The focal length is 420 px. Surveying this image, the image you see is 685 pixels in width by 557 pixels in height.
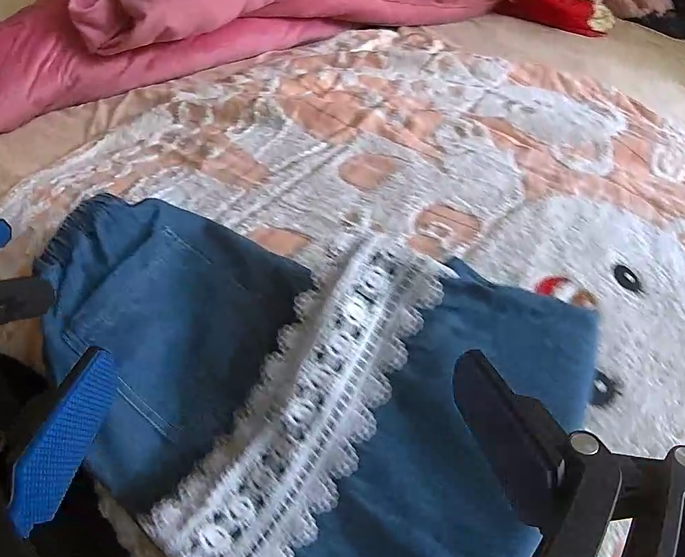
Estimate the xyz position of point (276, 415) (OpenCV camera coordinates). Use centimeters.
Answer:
(-3.1, 6.7, 19.7)

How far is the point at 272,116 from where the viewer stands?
1.352ft

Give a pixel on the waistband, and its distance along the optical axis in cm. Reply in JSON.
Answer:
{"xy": [68, 232], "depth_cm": 24.1}

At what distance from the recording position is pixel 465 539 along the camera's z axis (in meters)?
0.17

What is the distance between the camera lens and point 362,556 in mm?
167

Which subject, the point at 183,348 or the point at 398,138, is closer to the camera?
the point at 183,348

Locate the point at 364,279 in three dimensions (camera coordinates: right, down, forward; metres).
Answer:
(0.012, 0.000, 0.222)

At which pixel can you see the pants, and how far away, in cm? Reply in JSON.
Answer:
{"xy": [186, 306], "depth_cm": 24.4}

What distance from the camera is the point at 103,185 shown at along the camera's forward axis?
35.4cm

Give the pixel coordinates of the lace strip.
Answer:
(308, 403)

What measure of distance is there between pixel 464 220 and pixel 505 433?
0.25 meters

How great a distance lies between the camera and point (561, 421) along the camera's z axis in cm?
18.3

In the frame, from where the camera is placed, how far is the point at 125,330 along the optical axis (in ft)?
0.73

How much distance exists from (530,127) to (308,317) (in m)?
0.35

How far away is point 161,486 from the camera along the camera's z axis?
0.611 feet

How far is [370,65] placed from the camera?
1.700 ft

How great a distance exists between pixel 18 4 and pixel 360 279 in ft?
7.74

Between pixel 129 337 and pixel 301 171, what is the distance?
8.28 inches

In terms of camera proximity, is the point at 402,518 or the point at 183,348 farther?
the point at 183,348
